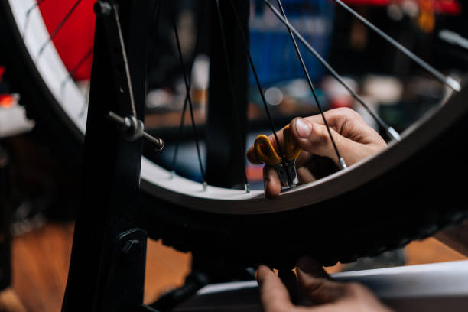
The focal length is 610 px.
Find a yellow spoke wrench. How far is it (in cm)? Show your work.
Position in the image: (277, 160)
Edges: (263, 134), (297, 183)
Apparent size = sqrt((297 - 263)^2 + (183 - 134)^2) = 60 px
Physical size: about 4.4 cm
Depth = focal length * physical size / apparent size = 610 * 4.4 / 60 = 44.7 cm
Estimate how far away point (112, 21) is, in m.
0.430
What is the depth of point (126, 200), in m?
0.458
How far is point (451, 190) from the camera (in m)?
0.364
